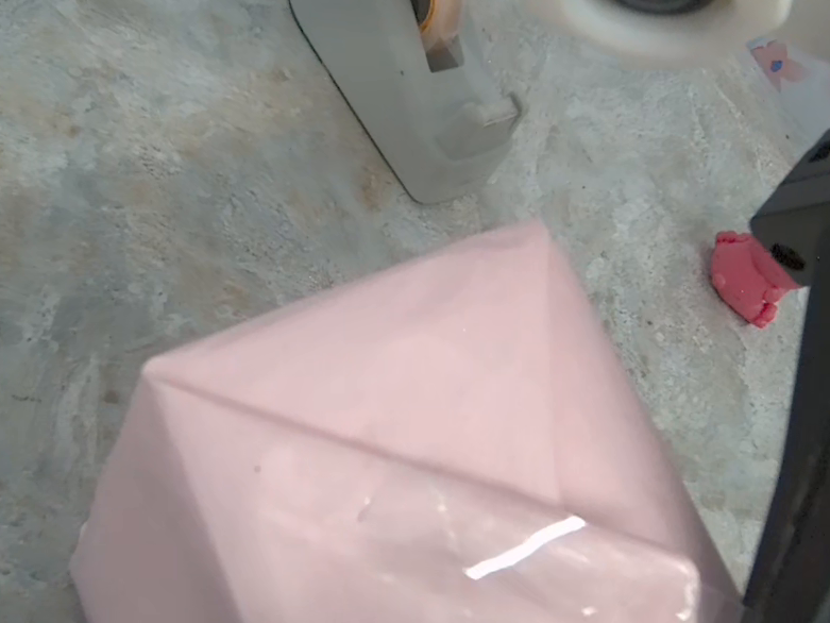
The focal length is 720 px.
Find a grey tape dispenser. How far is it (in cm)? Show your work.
Position in the image: (395, 66)
Edge pixels: (339, 90), (463, 10)
Span in the image = √((463 − 339)² + (90 − 10)²) = 148 px
Physical span ≈ 6.1 cm
Distance = focal length × physical span / span in the image = 720 × 6.1 / 148 = 29.7 cm
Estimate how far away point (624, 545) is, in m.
0.10
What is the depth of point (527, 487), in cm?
10.3
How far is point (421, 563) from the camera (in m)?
0.09
